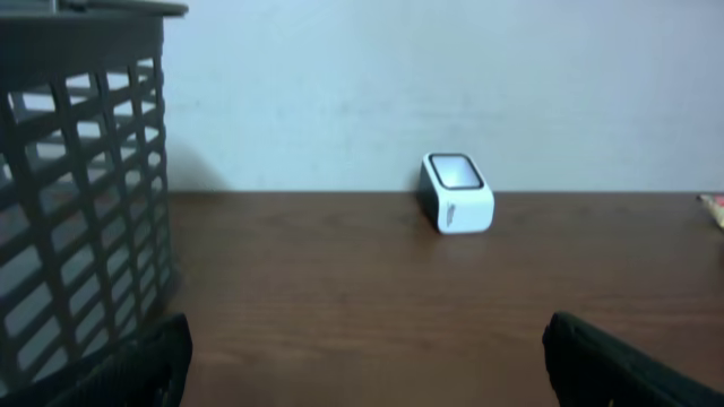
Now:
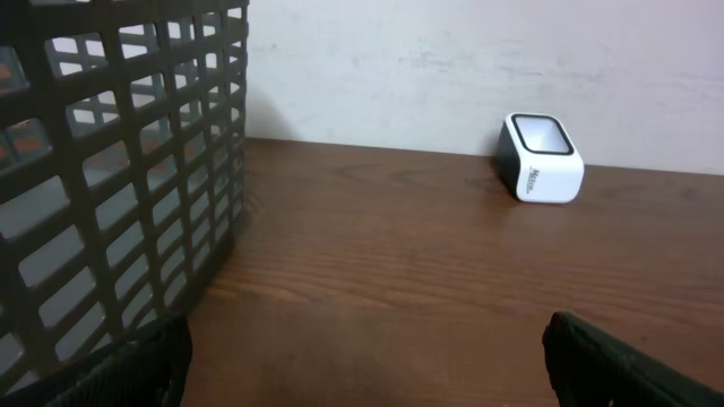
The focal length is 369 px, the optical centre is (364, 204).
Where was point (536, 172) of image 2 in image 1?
[453, 206]
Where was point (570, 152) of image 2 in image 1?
[481, 185]
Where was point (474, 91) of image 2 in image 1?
[393, 134]
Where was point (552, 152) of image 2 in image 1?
[465, 187]
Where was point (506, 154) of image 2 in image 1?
[426, 191]
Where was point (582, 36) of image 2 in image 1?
[480, 83]
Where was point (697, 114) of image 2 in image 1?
[581, 144]
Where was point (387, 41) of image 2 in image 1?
[308, 93]
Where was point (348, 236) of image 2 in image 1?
[282, 287]
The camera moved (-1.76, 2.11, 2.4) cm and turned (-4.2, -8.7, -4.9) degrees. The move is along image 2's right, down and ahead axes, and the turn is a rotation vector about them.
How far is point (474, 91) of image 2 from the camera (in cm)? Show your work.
Match in image 1: (393, 134)
Lens distortion: small
Corrected for the turn = (393, 134) rotated by (4.2, 8.7, 4.9) degrees = (459, 109)
Disparity in y = 109 − 91 = 18 px
Pixels from centre = 109 − 204 = -95 px
Depth = (focal length × move down − pixels from centre × move ahead) / disparity = (369 × 2.11 − (-95) × 2.4) / 18 = (778.59 − (-228)) / 18 = 1006.59 / 18 = 55.9 cm
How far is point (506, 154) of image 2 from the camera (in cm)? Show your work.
Match in image 1: (426, 191)
Lens distortion: small
Corrected for the turn = (426, 191) rotated by (4.2, 8.7, 4.9) degrees = (488, 171)
Disparity in x = 488 − 506 = -18 px
Pixels from centre = 488 − 364 = 124 px
Depth = (focal length × move right − pixels from centre × move ahead) / disparity = (369 × (-1.76) − 124 × 2.4) / (-18) = (-649.44 − 297.6) / (-18) = -947.04 / (-18) = 52.6 cm
